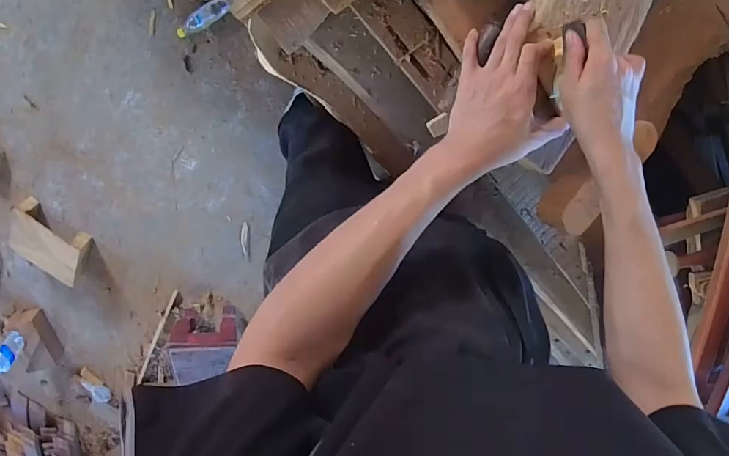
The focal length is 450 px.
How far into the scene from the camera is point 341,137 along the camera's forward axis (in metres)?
0.722

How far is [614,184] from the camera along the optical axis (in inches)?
14.78

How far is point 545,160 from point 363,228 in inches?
9.50

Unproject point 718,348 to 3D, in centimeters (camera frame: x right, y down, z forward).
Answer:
(52.7, 18.7, 51.0)

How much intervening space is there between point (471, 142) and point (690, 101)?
0.683 m

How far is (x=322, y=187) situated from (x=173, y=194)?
102.4cm

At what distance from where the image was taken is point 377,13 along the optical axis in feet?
1.678

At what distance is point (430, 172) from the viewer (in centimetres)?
41.4

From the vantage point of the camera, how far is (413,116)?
0.666m

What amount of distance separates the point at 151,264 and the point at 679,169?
162.7 centimetres

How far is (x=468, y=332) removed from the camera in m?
0.420

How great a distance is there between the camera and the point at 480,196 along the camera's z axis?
0.725 meters

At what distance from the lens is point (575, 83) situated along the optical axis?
38.8 centimetres

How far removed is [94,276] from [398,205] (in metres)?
1.556

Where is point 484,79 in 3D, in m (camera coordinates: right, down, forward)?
(0.116, -0.153, 0.430)

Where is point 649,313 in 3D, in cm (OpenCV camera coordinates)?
(26.3, 8.1, 35.4)

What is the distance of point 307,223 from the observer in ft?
1.784
